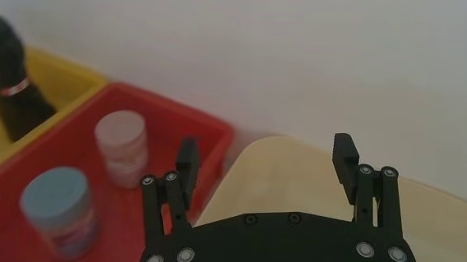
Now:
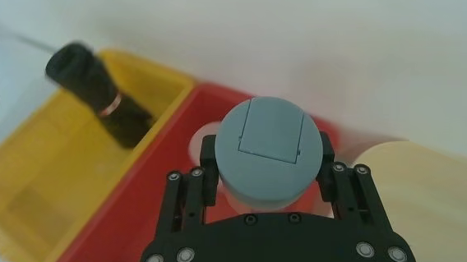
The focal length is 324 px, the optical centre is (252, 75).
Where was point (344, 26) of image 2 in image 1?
[246, 28]
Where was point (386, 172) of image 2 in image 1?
[269, 168]
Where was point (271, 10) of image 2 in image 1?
[192, 11]
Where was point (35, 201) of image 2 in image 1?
out of view
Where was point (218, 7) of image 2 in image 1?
[147, 6]
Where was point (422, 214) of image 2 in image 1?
[295, 207]
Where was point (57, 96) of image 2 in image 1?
out of view
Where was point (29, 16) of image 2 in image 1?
out of view
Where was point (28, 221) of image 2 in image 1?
out of view
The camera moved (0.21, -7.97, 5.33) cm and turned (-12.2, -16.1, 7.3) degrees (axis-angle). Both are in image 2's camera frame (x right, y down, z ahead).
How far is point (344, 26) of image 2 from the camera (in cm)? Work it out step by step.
Match in image 1: (246, 28)
Lens distortion: small
Corrected for the turn = (246, 28) rotated by (12.2, 16.1, -7.3) degrees = (330, -54)
Shift in y = -54 - 26 = -80 px
Pixels from centre = -54 - 75 = -129 px
Depth = (focal length * move down - pixels from centre * move ahead) / shift = (324 * (-7.97) - (-129) * 5.33) / (-80) = (-2582.28 - (-687.57)) / (-80) = -1894.71 / (-80) = 23.7 cm
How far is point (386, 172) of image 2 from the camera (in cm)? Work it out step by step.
Match in image 1: (269, 168)
Lens distortion: small
Corrected for the turn = (269, 168) rotated by (12.2, 16.1, -7.3) degrees = (370, 91)
Shift in y = 91 - 172 = -81 px
Pixels from centre = 91 - 75 = 16 px
Depth = (focal length * move down - pixels from centre * move ahead) / shift = (324 * (-7.97) - 16 * 5.33) / (-81) = (-2582.28 - 85.28) / (-81) = -2667.56 / (-81) = 32.9 cm
